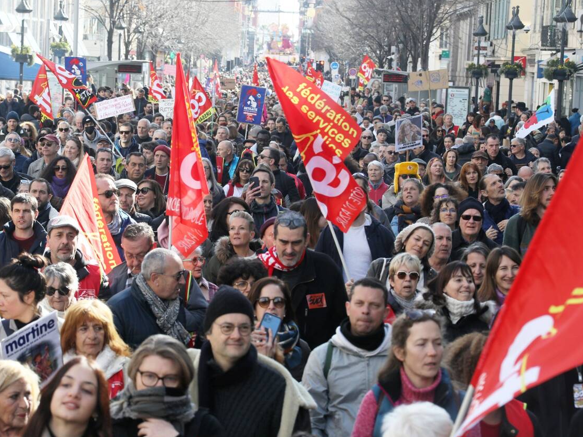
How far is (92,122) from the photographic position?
17733mm

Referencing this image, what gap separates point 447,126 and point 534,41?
22930 mm

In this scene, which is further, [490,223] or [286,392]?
[490,223]

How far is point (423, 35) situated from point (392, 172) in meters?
31.5

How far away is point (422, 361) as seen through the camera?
478 centimetres

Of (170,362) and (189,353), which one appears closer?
(170,362)

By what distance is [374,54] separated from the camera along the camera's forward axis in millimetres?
68582

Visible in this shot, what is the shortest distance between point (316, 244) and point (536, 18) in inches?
1528

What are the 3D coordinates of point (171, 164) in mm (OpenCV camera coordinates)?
(-907, -404, 8860)

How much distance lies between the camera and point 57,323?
208 inches

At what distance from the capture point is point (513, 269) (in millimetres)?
7009

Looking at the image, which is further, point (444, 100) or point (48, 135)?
point (444, 100)

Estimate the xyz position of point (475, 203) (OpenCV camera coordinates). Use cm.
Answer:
(146, -12, 934)

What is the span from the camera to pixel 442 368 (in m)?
4.97

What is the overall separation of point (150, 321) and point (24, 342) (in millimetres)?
1130

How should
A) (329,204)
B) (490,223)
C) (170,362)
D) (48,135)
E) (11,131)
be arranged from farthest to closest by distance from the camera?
(11,131), (48,135), (490,223), (329,204), (170,362)

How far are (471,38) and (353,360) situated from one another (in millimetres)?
57262

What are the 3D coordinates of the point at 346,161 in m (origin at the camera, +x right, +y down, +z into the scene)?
(0.55, -0.57, 11.76)

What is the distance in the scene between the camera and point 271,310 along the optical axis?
19.8 ft

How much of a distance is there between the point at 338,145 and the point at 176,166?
1.23m

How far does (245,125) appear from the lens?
23340 millimetres

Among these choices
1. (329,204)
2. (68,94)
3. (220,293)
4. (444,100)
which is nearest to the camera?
(220,293)

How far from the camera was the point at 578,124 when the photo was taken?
82.1 feet
